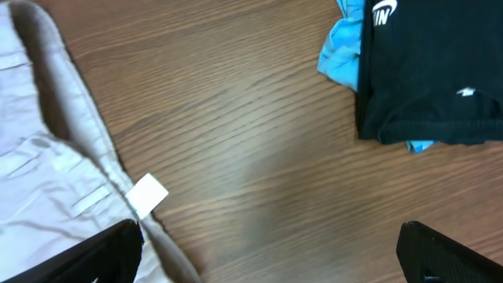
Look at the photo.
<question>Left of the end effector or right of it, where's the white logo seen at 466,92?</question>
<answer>The side of the gripper that the white logo seen at 466,92 is on is the right.</answer>
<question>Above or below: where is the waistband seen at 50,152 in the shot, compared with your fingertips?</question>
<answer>In the shot, the waistband seen at 50,152 is above the fingertips.</answer>
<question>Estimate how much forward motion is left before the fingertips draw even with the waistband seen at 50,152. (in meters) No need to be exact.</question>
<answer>Along the tool axis, the waistband seen at 50,152 sits beyond the tool tip by 0.20 meters.</answer>
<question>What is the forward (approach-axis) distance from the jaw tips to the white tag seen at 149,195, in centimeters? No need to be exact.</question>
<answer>In the gripper's forward direction, the gap from the tips to the white tag seen at 149,195 measures 20 centimeters.</answer>
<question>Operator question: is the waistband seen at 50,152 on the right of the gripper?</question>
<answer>No.</answer>
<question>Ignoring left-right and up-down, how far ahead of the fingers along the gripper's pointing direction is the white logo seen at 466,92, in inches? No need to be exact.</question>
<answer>Measured along the approach axis, the fingertips are short of the white logo seen at 466,92 by 8 inches.</answer>
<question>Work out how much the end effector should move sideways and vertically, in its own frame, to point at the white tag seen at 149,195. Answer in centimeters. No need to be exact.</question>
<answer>To center the white tag seen at 149,195 on the tool axis, the gripper moves 15 centimeters to the left and 14 centimeters down.</answer>
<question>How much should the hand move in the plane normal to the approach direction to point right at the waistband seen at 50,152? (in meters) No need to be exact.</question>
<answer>The alignment correction needed for the waistband seen at 50,152 in the end effector's frame is 0.25 meters to the left and 0.08 meters down.</answer>
